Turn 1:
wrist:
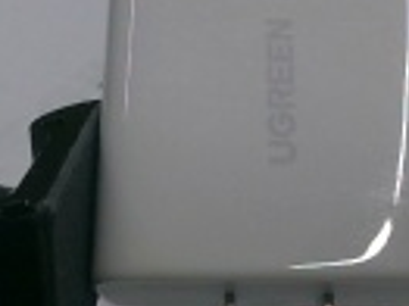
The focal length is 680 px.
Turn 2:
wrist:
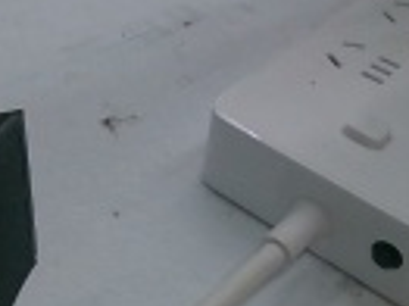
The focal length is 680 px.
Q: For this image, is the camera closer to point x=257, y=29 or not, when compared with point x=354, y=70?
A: no
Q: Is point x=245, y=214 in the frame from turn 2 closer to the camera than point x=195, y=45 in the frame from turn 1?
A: no
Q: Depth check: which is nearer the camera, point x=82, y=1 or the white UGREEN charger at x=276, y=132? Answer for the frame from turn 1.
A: white UGREEN charger at x=276, y=132
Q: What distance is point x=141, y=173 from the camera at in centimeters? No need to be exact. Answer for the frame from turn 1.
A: 9
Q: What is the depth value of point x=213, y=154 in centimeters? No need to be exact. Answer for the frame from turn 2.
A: 21
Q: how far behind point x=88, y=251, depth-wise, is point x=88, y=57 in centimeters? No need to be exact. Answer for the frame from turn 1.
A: 23
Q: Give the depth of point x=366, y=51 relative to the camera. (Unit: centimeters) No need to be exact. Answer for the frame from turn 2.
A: 24
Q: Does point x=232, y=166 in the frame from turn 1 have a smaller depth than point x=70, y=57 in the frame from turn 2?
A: yes
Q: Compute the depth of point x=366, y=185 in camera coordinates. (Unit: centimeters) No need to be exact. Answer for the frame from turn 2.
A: 19
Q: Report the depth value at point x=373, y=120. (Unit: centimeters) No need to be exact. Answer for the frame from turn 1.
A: 9
